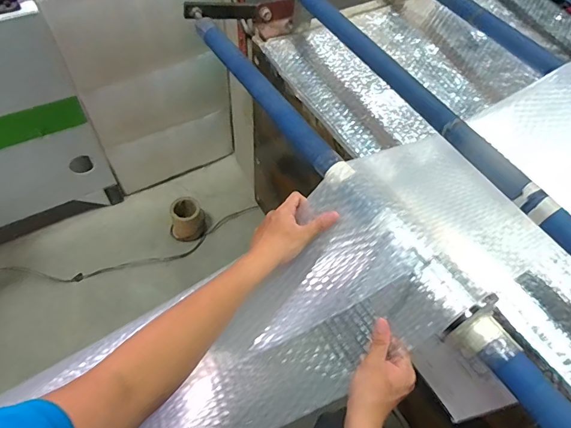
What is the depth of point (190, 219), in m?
1.379
